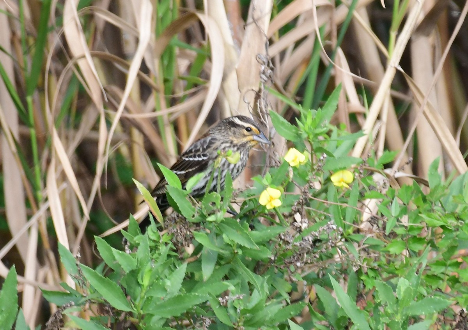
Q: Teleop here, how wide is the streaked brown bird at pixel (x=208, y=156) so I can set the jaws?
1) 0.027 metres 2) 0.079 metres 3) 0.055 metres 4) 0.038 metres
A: 3) 0.055 metres
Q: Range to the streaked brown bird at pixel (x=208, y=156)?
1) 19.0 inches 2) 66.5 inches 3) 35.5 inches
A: 3) 35.5 inches
